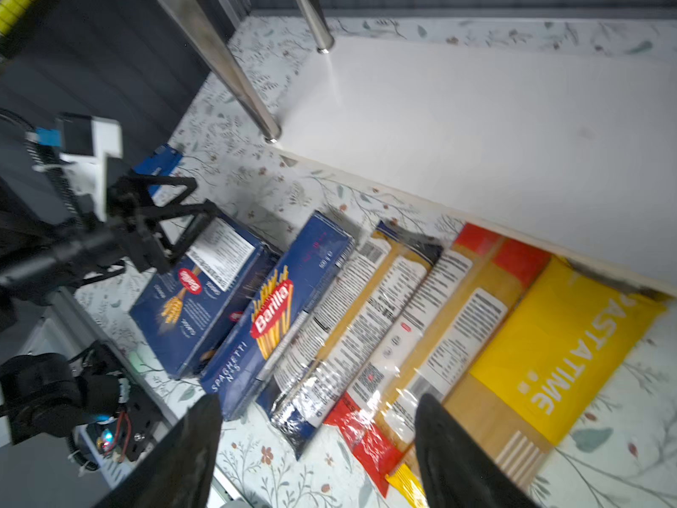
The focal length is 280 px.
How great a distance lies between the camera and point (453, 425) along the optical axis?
0.080m

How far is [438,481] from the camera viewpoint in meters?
0.084

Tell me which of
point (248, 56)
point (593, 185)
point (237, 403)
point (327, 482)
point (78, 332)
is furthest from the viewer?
point (248, 56)

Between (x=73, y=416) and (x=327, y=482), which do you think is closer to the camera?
(x=327, y=482)

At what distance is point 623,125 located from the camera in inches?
11.03

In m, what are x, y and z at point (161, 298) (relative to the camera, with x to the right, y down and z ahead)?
(-0.249, 0.058, 0.383)

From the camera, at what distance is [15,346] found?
1.798ft

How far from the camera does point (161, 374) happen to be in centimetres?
42.8

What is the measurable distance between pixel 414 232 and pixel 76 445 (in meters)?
0.610

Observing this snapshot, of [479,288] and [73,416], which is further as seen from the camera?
[73,416]

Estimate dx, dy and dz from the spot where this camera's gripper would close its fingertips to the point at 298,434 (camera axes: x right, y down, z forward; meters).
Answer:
(-0.039, 0.142, 0.228)

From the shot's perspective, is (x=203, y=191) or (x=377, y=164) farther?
(x=203, y=191)

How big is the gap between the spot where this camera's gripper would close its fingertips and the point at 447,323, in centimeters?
24.8

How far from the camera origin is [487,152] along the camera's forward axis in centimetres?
31.1

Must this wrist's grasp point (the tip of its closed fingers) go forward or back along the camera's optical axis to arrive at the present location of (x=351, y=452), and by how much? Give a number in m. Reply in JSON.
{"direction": "forward", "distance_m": 0.208}

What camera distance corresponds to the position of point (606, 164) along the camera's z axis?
275mm

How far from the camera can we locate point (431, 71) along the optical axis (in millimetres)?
364

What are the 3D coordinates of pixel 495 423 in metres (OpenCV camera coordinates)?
(0.143, 0.146, 0.276)

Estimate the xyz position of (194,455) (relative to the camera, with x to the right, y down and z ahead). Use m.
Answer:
(-0.037, 0.048, 0.071)

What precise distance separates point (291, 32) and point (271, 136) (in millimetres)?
324

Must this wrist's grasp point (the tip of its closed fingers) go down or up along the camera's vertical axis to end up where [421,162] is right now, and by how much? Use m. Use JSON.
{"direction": "up", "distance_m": 0.147}

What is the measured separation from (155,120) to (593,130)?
0.761 meters

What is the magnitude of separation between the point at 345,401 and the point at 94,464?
42.0cm

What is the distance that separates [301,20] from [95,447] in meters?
0.821

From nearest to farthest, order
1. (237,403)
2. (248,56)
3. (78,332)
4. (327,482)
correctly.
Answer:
(327,482) < (237,403) < (78,332) < (248,56)

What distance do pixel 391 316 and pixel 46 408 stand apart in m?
0.425

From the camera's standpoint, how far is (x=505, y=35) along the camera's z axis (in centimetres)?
42.1
